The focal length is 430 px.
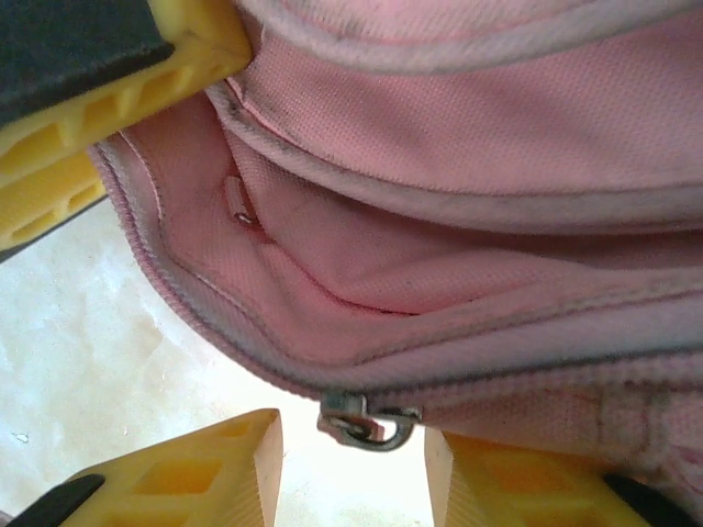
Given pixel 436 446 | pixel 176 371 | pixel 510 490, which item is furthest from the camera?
pixel 176 371

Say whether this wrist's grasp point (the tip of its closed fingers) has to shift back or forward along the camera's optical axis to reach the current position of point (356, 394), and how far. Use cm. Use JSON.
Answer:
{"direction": "back", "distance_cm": 3.0}

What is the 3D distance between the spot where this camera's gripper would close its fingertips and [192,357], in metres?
0.066

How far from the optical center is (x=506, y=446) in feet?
0.236

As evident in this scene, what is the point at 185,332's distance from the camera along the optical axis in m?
0.135

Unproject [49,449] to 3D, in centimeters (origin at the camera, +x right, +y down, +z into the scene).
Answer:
(-11.0, 6.6, 15.5)

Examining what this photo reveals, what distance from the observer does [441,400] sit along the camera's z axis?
0.200ft

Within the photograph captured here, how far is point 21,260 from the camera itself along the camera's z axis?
15.1 centimetres

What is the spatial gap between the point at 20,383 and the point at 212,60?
0.151 m

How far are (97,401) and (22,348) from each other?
3.6cm

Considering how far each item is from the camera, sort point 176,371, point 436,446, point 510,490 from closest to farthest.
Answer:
1. point 510,490
2. point 436,446
3. point 176,371

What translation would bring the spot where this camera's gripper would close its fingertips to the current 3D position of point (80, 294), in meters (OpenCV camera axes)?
(-0.092, -0.026, 0.051)

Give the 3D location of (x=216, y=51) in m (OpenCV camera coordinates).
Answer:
(-0.021, -0.035, 0.068)

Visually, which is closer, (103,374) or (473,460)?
(473,460)

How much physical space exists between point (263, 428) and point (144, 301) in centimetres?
7.9

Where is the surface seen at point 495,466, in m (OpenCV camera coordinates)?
(0.023, 0.031, 0.067)

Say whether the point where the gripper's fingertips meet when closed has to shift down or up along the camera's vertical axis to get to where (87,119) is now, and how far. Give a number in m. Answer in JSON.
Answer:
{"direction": "up", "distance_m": 0.056}

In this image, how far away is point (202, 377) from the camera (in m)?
0.135

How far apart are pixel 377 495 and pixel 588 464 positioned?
2.86 inches

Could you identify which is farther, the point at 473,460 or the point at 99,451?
the point at 99,451

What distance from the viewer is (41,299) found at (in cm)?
15.0

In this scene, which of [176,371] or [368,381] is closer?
[368,381]

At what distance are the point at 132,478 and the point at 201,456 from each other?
0.011 meters

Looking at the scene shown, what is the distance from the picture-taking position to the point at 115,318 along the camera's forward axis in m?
0.142

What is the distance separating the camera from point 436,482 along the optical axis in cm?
8.5

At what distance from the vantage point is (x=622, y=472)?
0.064 metres

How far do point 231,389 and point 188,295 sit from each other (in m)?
0.066
